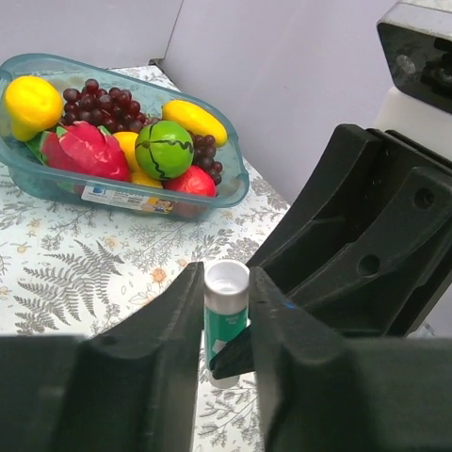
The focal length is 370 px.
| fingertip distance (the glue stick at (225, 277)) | 3 mm |
